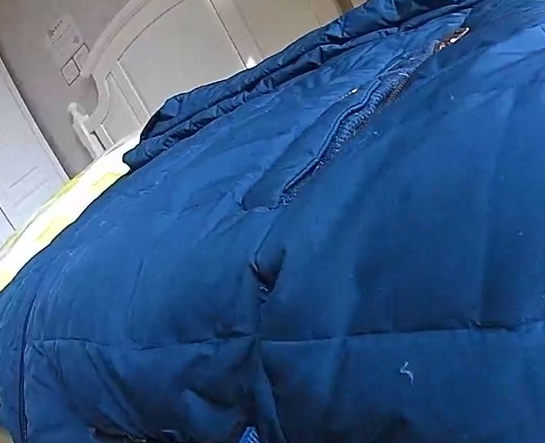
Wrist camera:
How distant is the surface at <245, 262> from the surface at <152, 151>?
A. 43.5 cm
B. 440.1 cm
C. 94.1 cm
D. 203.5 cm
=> A
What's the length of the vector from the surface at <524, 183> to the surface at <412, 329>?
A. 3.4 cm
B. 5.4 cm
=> A
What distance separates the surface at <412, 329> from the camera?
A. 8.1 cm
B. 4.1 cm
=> A
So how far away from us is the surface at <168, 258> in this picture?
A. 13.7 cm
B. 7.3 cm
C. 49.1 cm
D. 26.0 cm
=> A
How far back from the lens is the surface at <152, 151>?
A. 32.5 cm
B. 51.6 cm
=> B
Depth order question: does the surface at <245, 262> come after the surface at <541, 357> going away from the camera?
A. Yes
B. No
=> A
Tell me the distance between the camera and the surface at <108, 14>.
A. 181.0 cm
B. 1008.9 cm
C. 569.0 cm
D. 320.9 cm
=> A
